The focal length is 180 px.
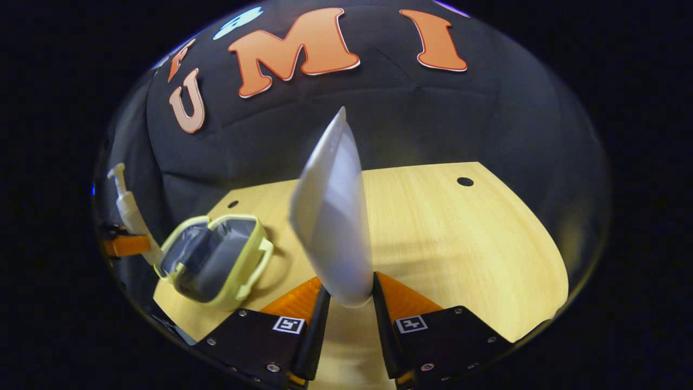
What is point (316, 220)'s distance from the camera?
7.7 cm

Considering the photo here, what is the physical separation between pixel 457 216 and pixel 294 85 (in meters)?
0.567

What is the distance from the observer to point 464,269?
24.0 centimetres

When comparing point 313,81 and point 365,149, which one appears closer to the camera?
point 313,81

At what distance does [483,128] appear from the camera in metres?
0.407

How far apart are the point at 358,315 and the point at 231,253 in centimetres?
35.1

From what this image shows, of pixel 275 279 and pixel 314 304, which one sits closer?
pixel 314 304

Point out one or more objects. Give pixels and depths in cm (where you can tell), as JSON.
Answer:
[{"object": "open suitcase", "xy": [217, 260], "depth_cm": 33.3}, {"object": "tabletop", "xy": [460, 244], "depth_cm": 29.3}, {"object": "pump bottle", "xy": [130, 211]}]

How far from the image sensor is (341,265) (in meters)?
0.090

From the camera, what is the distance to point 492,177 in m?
0.442

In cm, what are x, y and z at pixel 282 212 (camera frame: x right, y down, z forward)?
(-19.7, 4.2, 50.5)

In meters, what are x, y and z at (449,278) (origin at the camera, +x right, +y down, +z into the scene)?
(0.180, 0.155, 0.237)

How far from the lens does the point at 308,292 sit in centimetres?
11.0

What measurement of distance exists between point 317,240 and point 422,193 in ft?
1.473

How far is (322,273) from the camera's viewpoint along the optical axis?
0.291 feet

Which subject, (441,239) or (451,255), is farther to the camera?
(441,239)

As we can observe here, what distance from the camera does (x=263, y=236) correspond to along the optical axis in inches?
14.11

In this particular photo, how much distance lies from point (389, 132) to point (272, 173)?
1.464 feet
